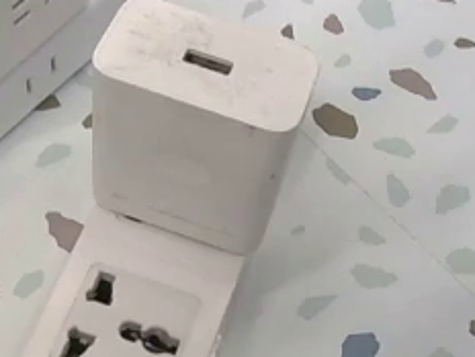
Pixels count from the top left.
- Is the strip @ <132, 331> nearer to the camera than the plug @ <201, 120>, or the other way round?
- The plug.
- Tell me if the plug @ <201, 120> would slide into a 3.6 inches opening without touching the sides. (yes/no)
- Yes.
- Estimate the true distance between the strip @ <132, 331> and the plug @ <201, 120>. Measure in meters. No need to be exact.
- ~0.07 meters.
